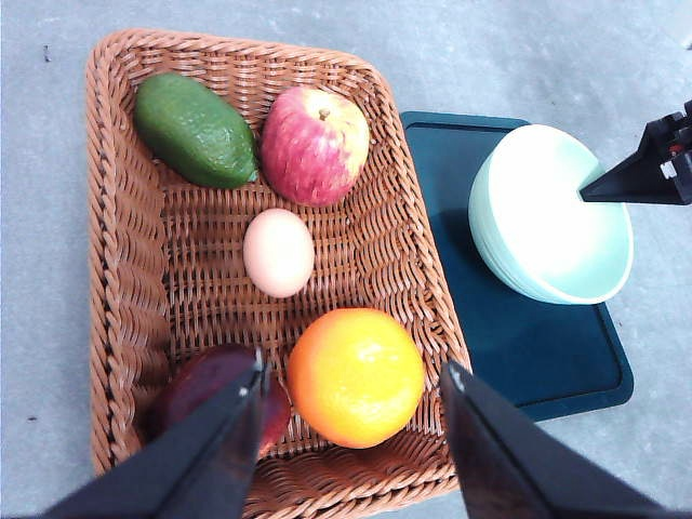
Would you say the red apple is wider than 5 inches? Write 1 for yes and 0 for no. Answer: 0
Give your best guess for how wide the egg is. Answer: 1.7 inches
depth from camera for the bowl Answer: 16.2 inches
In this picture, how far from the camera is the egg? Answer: 11.7 inches
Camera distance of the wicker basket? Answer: 9.6 inches
